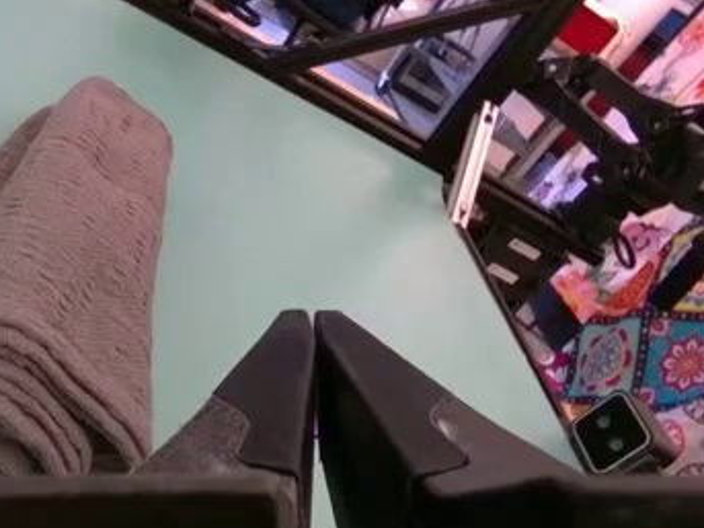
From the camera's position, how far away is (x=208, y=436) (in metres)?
0.065

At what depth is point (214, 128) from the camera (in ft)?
1.778

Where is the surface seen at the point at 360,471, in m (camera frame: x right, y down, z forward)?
(0.001, 0.024, 0.078)

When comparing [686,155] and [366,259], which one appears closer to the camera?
[366,259]

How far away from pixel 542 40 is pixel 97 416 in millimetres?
698

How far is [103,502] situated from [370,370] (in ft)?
0.170

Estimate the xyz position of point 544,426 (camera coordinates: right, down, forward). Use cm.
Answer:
(13.6, 11.7, 51.3)

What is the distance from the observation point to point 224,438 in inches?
2.55

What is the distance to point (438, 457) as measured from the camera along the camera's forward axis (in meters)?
0.064

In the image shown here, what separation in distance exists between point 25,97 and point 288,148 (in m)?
0.263

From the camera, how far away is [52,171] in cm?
25.7

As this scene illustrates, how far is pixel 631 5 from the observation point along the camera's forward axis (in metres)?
2.412

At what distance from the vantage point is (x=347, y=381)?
3.21 inches

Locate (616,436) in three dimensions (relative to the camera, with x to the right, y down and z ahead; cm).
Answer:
(17.3, 11.4, 47.8)

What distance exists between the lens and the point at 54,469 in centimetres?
19.6

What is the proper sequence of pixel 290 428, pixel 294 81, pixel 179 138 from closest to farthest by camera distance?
1. pixel 290 428
2. pixel 179 138
3. pixel 294 81

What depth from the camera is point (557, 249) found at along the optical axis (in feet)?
3.257

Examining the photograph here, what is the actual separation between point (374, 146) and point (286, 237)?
0.335 metres

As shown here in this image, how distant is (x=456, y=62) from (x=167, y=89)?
42.0cm

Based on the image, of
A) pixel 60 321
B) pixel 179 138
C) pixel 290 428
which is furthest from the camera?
pixel 179 138

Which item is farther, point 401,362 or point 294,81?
point 294,81

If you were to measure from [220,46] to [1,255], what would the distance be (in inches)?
21.24
